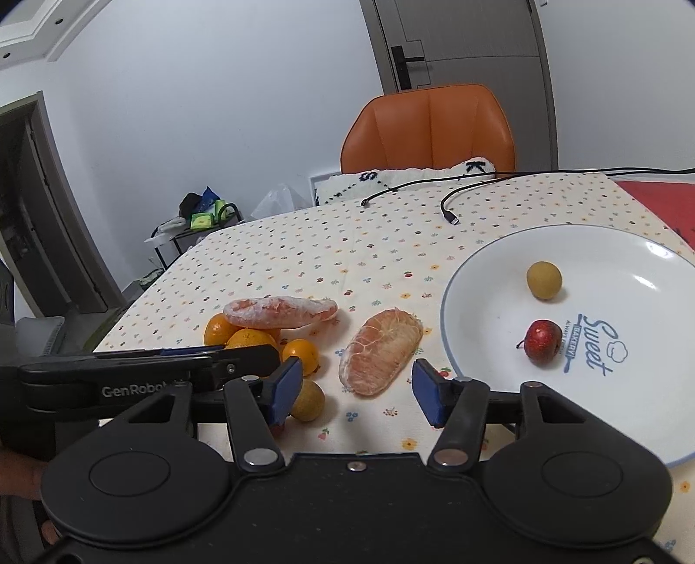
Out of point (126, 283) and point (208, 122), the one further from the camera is point (126, 283).
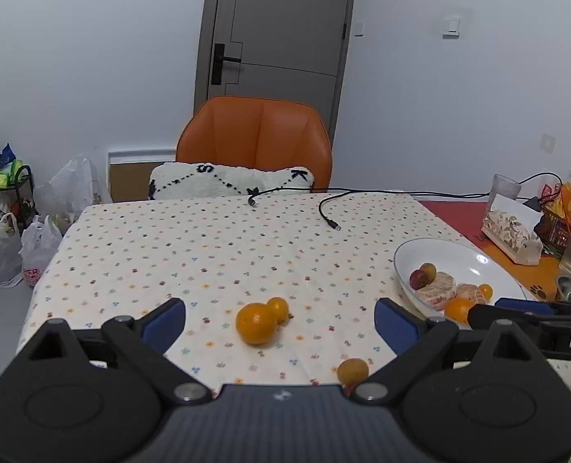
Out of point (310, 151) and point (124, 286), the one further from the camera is point (310, 151).
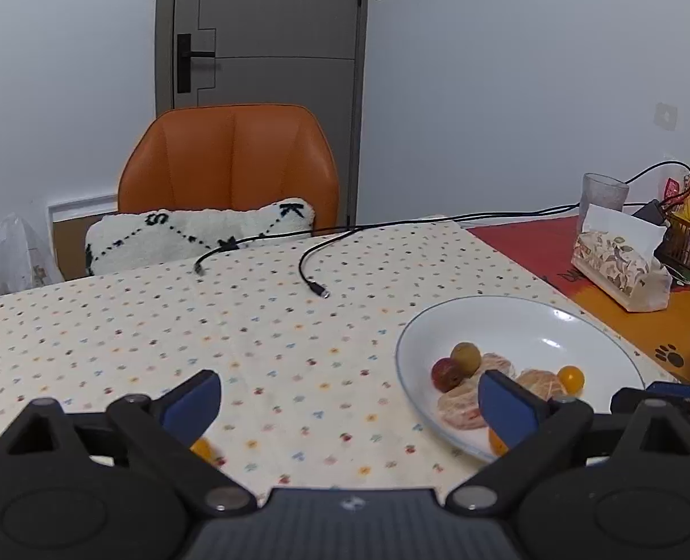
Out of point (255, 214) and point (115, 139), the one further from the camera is point (115, 139).
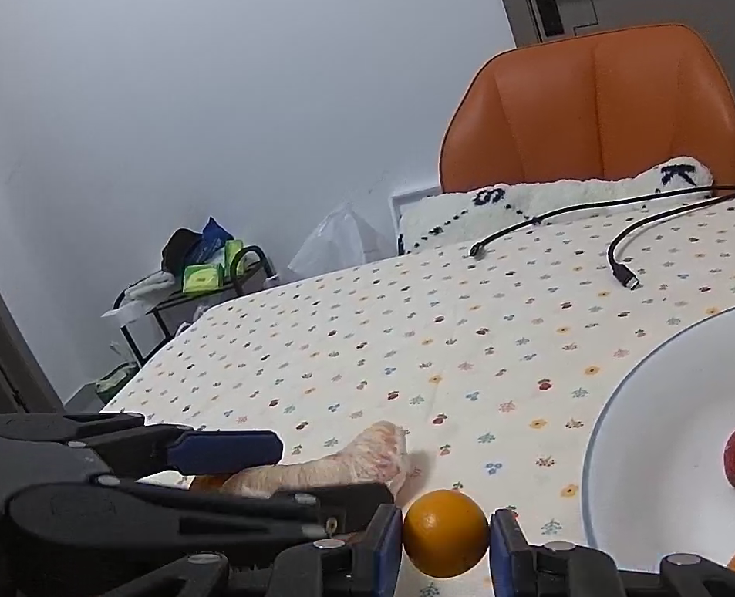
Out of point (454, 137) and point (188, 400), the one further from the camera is point (454, 137).
